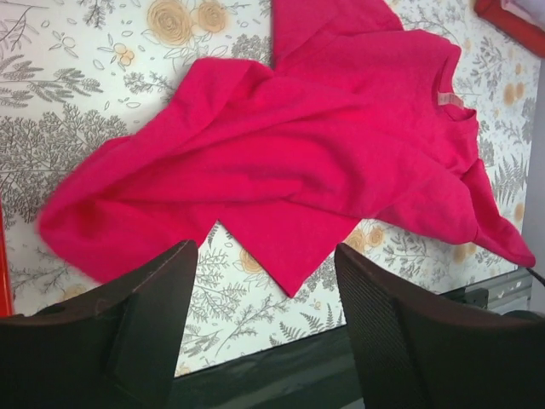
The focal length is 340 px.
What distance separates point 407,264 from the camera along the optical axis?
0.503m

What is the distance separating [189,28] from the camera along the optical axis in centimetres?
29.9

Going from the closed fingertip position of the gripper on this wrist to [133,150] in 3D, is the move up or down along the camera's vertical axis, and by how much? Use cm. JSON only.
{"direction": "up", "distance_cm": 6.1}

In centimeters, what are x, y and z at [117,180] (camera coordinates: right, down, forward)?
(-11.3, -2.1, 25.3)

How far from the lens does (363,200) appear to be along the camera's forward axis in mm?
402

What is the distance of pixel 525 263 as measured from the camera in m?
0.476

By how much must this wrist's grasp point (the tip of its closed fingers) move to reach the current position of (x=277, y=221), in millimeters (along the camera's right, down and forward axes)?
(13, -4, 209)

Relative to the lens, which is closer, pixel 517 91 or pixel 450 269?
pixel 450 269

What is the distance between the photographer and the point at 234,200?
321 millimetres

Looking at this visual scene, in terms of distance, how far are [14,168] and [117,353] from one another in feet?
0.786

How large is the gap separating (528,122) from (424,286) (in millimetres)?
411

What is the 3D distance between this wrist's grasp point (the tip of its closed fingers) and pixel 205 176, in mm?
164

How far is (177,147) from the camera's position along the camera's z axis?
10.60 inches

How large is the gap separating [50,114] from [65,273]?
12.6 centimetres

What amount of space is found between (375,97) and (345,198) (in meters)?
0.134

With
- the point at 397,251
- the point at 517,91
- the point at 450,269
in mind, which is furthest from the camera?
the point at 517,91

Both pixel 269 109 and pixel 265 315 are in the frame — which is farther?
pixel 265 315

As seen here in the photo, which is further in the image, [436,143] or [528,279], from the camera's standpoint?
[528,279]

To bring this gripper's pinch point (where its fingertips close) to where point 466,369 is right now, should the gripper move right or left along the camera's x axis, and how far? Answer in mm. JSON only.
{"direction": "right", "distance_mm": 34}

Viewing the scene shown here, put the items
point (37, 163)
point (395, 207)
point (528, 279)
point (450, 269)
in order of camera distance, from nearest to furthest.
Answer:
point (37, 163) → point (395, 207) → point (450, 269) → point (528, 279)

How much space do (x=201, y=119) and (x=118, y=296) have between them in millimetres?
219

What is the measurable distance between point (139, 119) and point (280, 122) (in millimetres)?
131

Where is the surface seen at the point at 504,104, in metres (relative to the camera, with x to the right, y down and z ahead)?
(0.431, -0.186, 0.595)

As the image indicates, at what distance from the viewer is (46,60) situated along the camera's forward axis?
0.248 meters

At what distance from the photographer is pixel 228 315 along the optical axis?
35.4 centimetres

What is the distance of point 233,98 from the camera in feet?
1.027

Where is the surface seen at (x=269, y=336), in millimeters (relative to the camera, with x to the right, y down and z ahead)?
(4, 149, 384)
